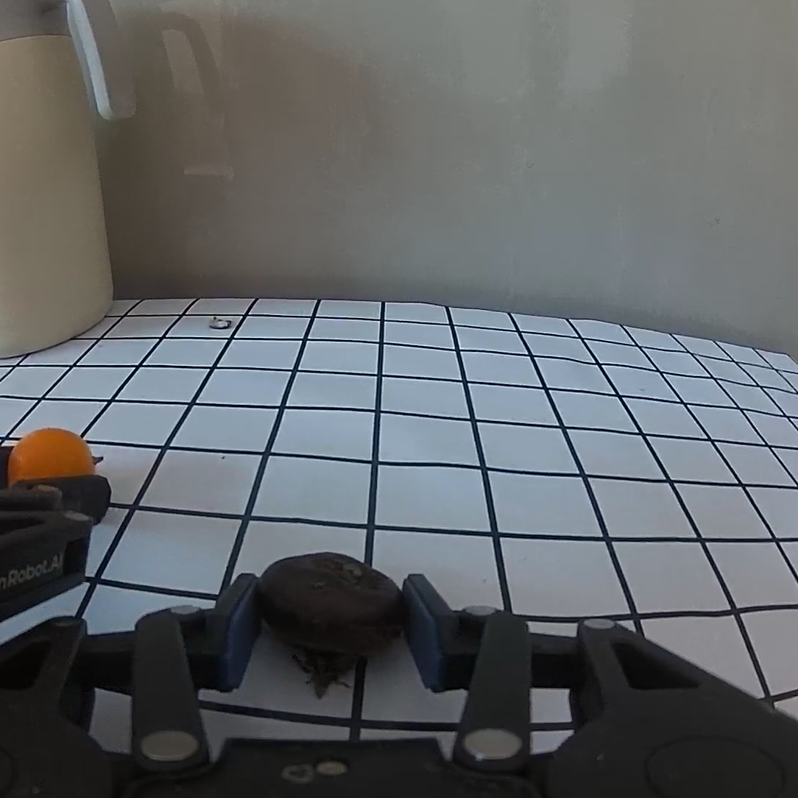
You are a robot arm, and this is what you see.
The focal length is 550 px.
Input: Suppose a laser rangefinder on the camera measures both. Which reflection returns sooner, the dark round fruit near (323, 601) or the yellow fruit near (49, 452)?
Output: the dark round fruit
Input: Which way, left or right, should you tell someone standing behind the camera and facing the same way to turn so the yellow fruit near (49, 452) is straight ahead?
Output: left
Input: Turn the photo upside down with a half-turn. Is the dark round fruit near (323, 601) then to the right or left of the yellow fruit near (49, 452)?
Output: left
